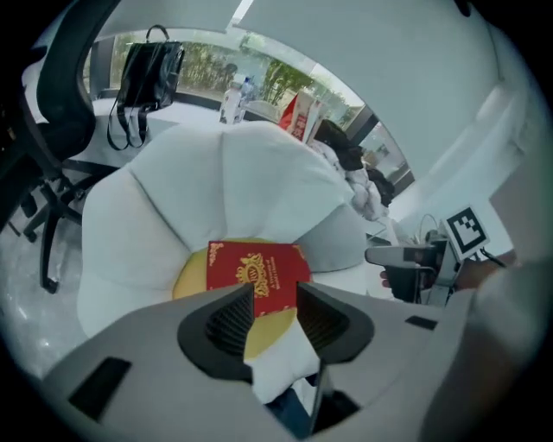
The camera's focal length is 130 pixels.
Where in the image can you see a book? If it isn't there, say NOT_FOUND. <256, 268>
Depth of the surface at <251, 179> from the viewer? 36.7cm.
